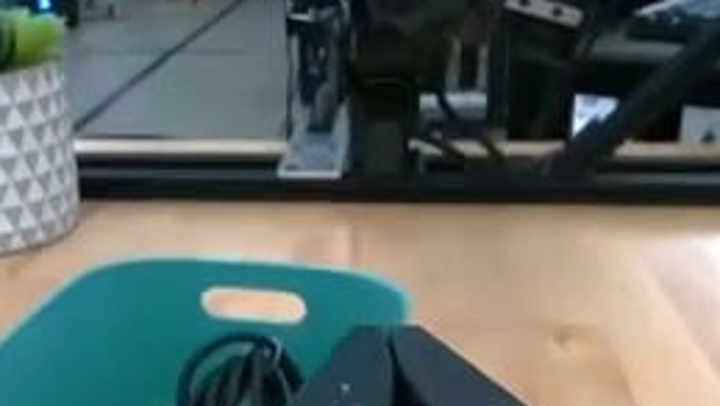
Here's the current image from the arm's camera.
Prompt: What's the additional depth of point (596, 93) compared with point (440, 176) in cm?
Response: Something like 31.9 centimetres.

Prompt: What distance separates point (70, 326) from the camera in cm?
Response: The camera is 37.7 centimetres from point (70, 326).

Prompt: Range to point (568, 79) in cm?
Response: Point (568, 79) sits about 103.6 centimetres away.

